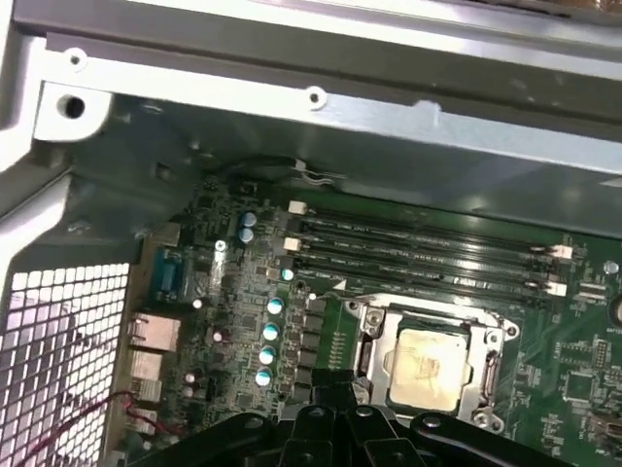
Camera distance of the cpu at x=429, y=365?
0.216 m.
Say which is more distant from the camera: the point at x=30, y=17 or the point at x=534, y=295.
The point at x=534, y=295.
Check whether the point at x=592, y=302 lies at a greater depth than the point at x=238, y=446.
Yes.
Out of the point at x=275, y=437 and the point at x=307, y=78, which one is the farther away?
The point at x=275, y=437.
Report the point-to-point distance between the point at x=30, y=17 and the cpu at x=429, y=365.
0.219 m.
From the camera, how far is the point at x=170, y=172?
0.149 m.
